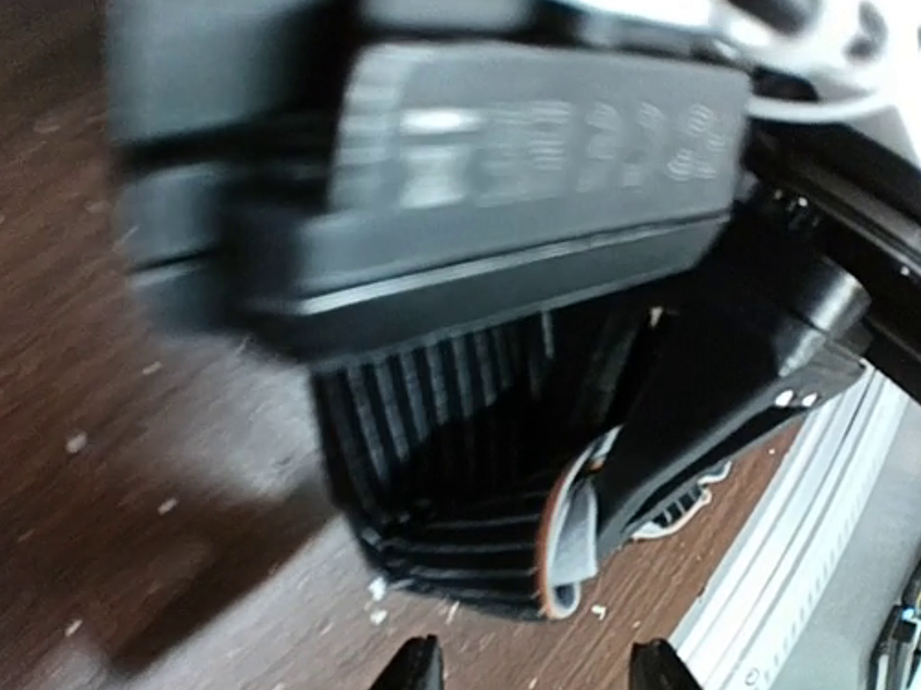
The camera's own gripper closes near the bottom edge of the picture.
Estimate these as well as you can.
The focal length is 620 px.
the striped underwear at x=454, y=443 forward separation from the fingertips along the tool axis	0.04 metres
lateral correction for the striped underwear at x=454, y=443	0.02 metres to the left
